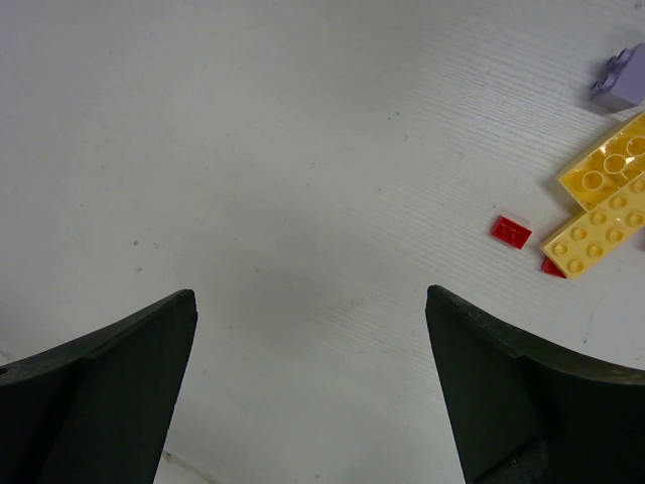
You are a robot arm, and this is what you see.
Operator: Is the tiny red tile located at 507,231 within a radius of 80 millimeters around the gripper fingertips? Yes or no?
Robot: no
